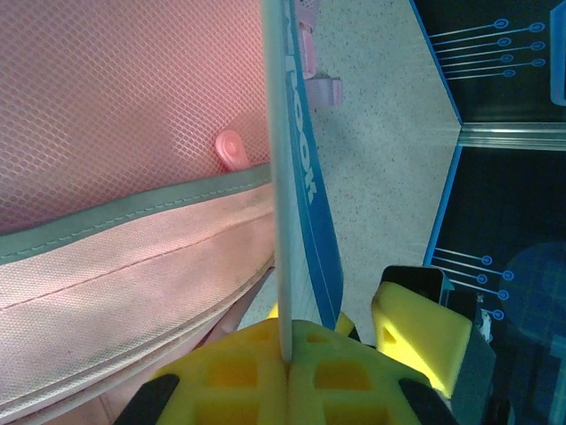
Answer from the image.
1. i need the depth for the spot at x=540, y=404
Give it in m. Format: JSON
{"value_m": 0.551}
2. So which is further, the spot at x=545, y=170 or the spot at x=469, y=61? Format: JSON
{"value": "spot at x=545, y=170"}
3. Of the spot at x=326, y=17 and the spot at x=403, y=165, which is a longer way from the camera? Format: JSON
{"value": "spot at x=403, y=165"}
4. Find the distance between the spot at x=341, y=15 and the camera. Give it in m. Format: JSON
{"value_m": 0.343}
